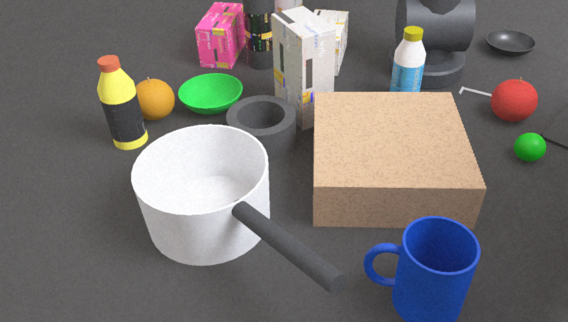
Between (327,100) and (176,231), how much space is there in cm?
31.3

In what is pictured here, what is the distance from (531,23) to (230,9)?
663mm

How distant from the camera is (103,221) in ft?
2.240

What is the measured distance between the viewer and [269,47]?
0.951 m

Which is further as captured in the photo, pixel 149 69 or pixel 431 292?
pixel 149 69

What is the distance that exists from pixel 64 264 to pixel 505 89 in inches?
27.49

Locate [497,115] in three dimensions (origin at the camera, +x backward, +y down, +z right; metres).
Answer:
(-0.823, -0.075, 0.355)

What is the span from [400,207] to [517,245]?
0.508ft

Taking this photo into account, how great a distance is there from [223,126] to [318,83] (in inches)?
7.31

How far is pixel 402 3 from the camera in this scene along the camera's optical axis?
0.873m

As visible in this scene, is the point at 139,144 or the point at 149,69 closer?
the point at 139,144

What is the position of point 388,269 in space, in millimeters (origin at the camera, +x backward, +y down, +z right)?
(-607, 132, 128)

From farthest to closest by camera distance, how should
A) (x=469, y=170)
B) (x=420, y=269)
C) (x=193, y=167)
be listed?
(x=193, y=167) > (x=469, y=170) > (x=420, y=269)

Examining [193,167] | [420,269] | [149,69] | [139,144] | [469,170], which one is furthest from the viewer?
[149,69]

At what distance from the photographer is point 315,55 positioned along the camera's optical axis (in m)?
0.744

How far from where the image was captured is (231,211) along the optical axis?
57.1cm

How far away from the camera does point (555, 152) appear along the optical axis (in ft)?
2.500

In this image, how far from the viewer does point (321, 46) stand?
29.15 inches

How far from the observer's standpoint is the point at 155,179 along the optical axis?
2.229ft

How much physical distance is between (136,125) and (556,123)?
67.6 cm

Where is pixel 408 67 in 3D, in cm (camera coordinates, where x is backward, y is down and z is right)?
(-81.4, -15.3, 20.4)

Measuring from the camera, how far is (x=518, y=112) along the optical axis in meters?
0.788
